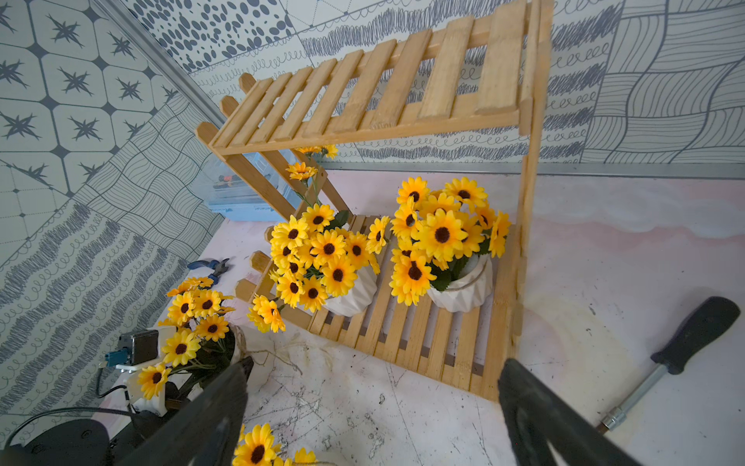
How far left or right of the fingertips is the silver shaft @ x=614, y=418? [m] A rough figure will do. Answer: 0.23 right
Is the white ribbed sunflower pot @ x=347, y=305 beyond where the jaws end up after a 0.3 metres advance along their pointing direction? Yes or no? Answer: no
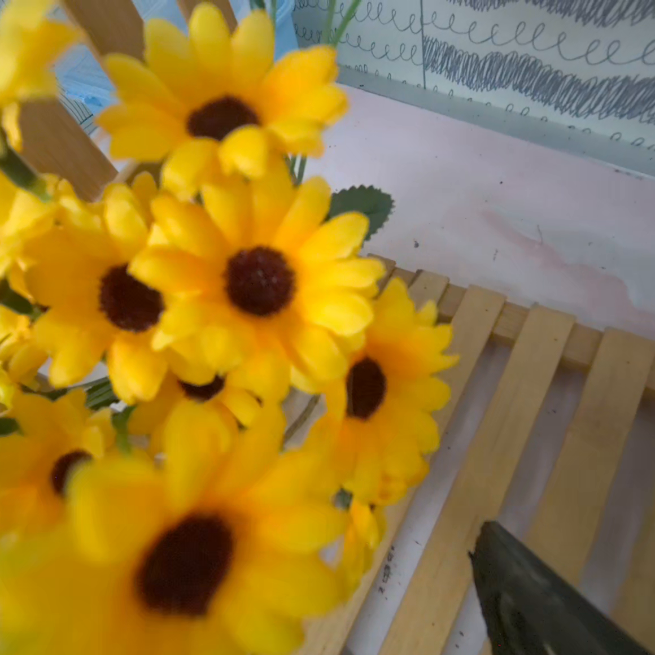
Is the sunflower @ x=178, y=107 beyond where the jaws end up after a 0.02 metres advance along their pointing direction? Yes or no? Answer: yes
